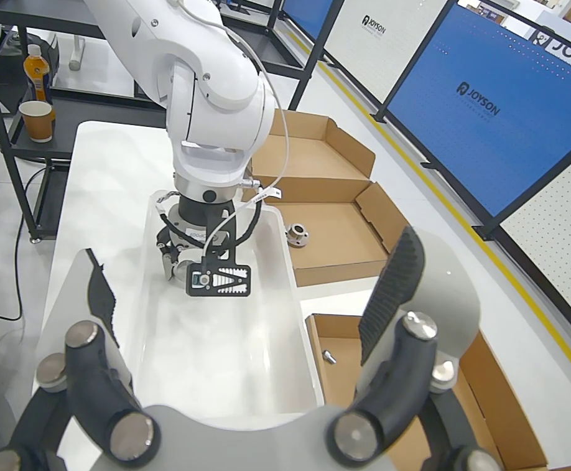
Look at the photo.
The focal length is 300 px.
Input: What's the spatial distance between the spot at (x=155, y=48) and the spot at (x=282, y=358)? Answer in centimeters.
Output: 36.9 centimeters
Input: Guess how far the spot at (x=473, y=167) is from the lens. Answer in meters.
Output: 2.076 meters
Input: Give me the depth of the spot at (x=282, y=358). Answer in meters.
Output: 0.394 meters
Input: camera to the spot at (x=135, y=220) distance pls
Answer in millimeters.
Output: 457 millimeters
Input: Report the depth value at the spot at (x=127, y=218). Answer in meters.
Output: 0.453 meters
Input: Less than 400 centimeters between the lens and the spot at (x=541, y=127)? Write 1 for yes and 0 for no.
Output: 1
